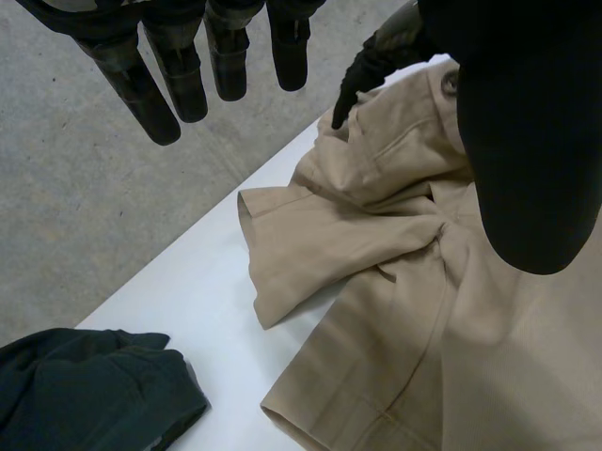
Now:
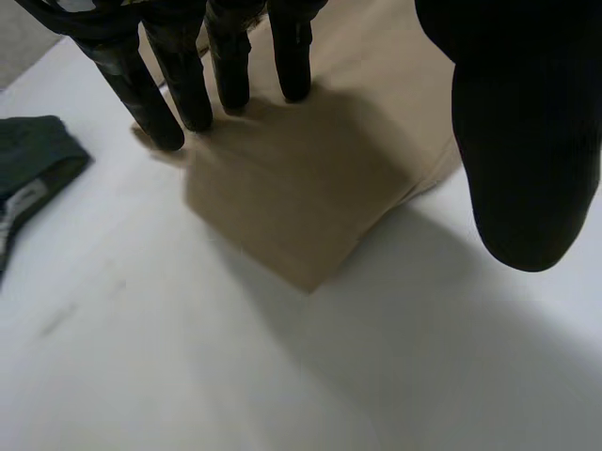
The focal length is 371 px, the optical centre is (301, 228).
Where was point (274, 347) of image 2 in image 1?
out of view
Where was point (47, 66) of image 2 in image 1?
[164, 267]
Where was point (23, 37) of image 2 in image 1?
[148, 241]
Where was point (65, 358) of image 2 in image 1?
out of view
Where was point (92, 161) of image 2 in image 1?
[208, 408]
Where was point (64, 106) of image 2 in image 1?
[179, 322]
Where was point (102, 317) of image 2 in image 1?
out of view
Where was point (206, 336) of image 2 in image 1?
out of view
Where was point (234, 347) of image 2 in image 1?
out of view
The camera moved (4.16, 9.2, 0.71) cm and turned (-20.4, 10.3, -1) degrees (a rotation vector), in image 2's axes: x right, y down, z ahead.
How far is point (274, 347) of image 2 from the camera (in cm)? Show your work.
In image 1: out of view, so can't triangulate
Depth by eye ≈ 15.0 cm
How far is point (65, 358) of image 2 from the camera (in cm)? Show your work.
In image 1: out of view, so can't triangulate
Depth by eye ≈ 19.8 cm
